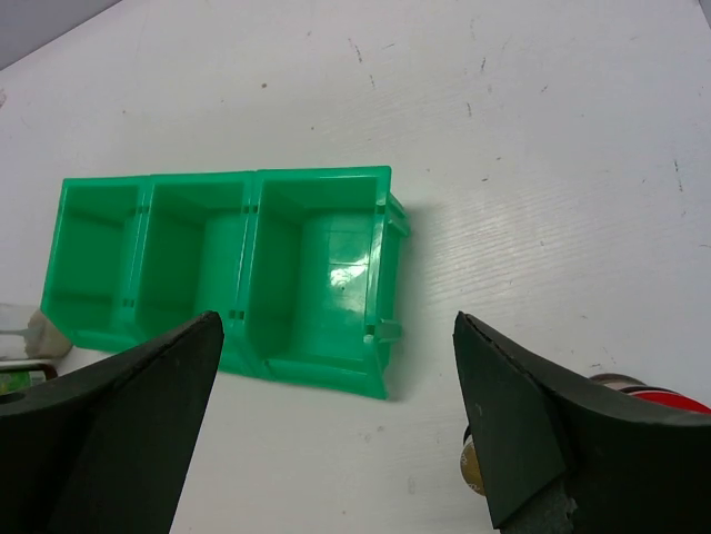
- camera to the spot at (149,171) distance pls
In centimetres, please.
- 52.2 centimetres
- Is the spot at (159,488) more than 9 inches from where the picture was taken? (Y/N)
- N
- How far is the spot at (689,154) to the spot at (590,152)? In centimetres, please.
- 6.7 centimetres
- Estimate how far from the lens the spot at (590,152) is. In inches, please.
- 13.8 inches
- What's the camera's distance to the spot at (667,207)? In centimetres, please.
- 32.7 centimetres
